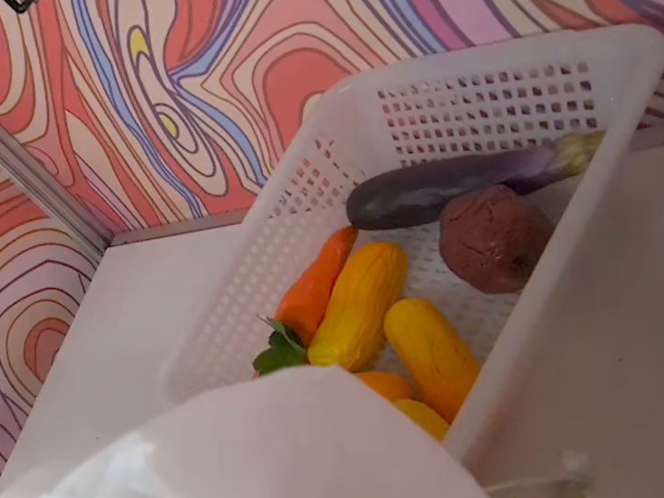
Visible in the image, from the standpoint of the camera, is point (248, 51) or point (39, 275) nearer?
point (248, 51)

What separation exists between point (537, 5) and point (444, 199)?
0.465 ft

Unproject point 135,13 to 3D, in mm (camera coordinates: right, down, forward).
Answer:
(-202, -232, 657)

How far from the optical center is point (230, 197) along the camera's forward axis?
838mm

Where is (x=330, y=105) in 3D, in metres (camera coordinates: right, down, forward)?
(-0.009, -0.121, 0.635)

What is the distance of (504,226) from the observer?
0.523m

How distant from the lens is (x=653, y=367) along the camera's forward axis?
485mm

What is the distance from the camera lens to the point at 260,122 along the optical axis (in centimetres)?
73.2

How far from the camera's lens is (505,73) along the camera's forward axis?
0.604m

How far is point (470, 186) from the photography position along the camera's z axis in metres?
0.594

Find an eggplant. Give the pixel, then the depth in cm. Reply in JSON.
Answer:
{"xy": [457, 177], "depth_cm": 59.8}

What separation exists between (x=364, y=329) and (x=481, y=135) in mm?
204

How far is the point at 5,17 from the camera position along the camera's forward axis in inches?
27.14

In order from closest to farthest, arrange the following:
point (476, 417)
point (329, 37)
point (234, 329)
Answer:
point (476, 417), point (234, 329), point (329, 37)

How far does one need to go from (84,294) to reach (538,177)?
667 millimetres

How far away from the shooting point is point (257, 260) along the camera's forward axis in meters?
0.598

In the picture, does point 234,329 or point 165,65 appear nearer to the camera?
point 234,329

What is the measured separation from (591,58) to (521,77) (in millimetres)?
45

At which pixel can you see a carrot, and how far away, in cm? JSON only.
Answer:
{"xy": [316, 279], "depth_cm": 57.2}
